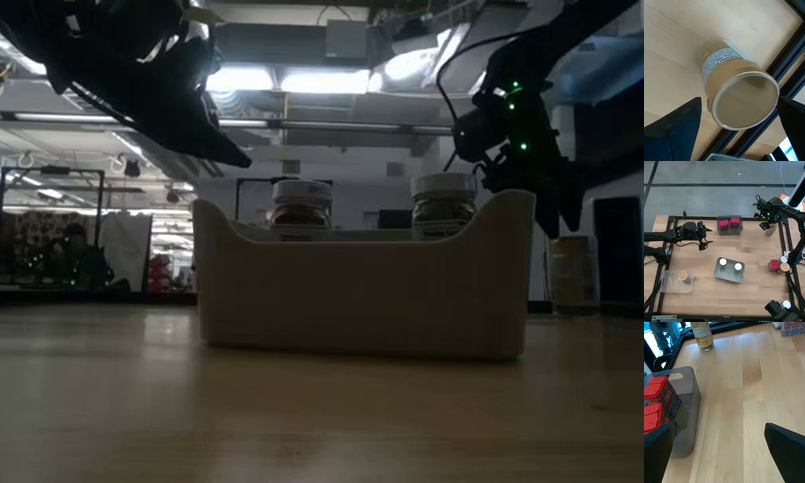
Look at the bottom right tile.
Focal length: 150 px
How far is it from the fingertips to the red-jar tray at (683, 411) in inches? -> 10.5 inches.
